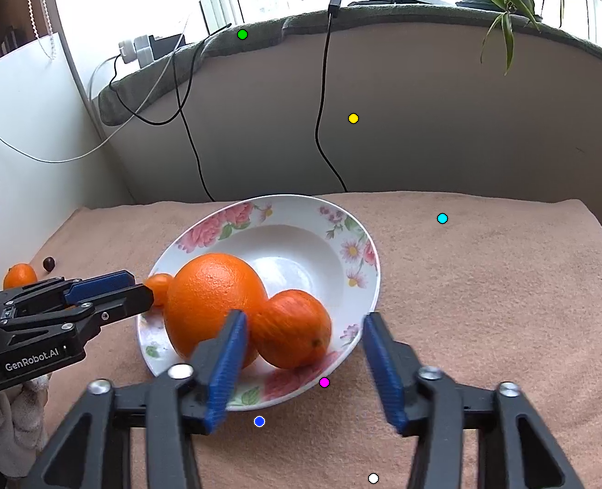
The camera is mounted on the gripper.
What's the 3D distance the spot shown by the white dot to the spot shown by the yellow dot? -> about 386 mm
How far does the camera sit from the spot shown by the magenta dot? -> about 155 mm
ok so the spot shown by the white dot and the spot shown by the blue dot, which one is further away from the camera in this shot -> the spot shown by the blue dot
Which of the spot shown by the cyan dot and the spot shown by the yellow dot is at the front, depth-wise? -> the spot shown by the cyan dot
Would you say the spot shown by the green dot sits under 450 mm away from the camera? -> yes
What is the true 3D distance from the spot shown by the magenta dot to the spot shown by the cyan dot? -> about 172 mm
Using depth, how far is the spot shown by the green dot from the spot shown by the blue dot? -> about 427 mm
